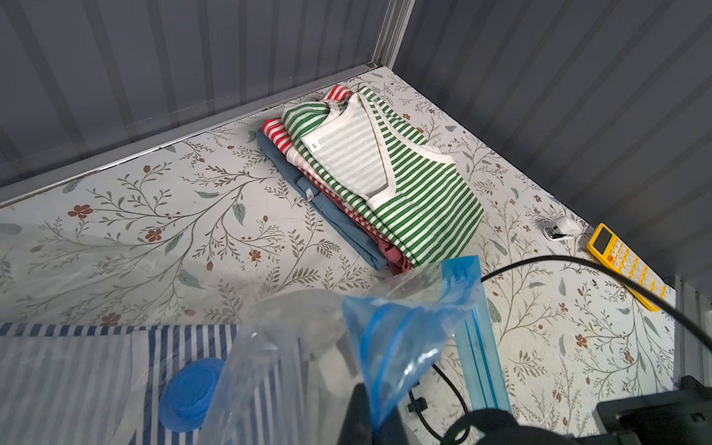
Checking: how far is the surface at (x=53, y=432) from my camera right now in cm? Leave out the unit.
24.3

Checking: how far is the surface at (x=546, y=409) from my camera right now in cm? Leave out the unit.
35.0

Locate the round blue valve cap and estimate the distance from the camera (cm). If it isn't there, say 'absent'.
(x=192, y=393), 26.4 cm

